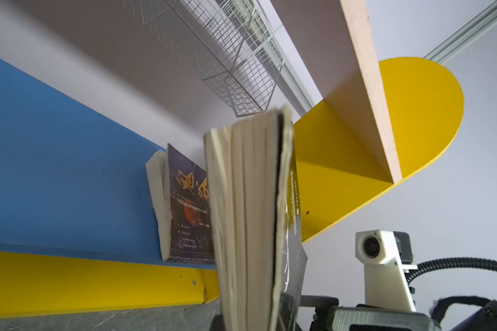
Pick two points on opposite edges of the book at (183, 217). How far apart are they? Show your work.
Actual span ≈ 15.1 cm
Edges: (171, 146), (192, 263)
Apparent span = √((192 − 171)² + (263 − 146)²) = 119 px
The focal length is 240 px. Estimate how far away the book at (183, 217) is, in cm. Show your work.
Depth = focal length × actual span ÷ apparent span = 240 × 15.1 ÷ 119 = 30.5 cm
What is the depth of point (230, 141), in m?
0.069
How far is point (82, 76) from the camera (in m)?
0.451
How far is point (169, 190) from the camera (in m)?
0.302
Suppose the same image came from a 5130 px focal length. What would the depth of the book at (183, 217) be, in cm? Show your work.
Depth = focal length × actual span ÷ apparent span = 5130 × 15.1 ÷ 119 = 650.9 cm
